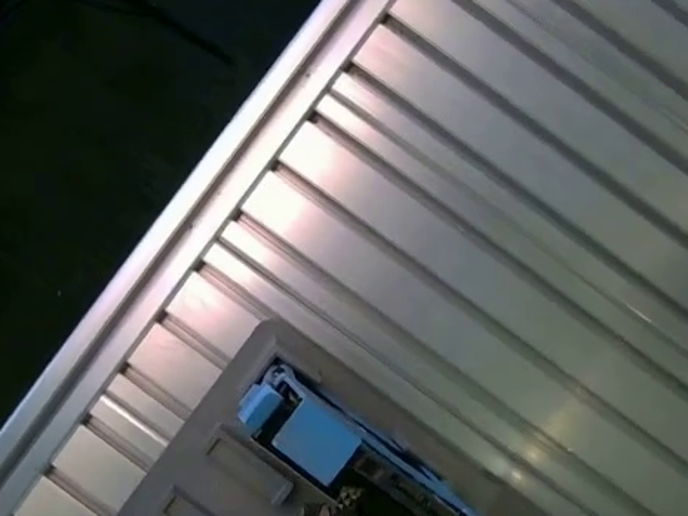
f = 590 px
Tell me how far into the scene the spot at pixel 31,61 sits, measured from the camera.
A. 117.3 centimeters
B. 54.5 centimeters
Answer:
A
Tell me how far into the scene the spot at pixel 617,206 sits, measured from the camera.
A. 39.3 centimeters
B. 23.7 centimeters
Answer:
A
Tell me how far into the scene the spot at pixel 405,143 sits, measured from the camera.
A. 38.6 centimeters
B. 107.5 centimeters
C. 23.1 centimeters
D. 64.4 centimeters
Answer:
A
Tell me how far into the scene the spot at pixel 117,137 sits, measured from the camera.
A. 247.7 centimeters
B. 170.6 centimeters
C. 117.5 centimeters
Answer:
C
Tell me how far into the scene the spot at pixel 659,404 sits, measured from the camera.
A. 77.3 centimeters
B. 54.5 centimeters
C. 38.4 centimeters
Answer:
C
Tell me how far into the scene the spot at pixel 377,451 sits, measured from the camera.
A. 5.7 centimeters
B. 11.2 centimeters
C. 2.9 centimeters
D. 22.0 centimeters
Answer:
D
